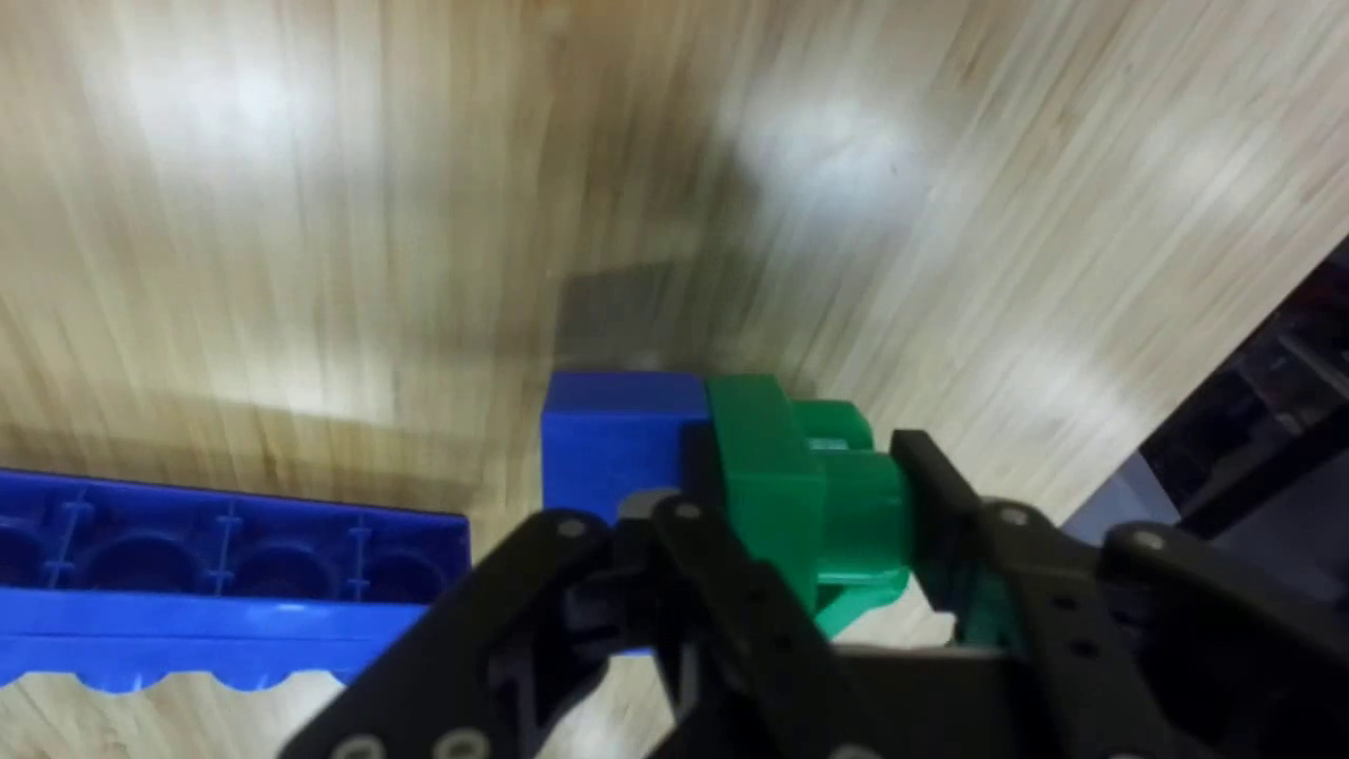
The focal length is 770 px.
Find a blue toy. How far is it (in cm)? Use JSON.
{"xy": [250, 588], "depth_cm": 18.1}
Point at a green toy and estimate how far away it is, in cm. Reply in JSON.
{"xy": [817, 491], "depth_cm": 14.2}
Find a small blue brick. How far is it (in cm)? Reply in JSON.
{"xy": [620, 414], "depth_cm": 16.4}
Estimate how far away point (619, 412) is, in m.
0.16
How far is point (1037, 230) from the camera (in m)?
0.20
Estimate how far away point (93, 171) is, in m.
0.13
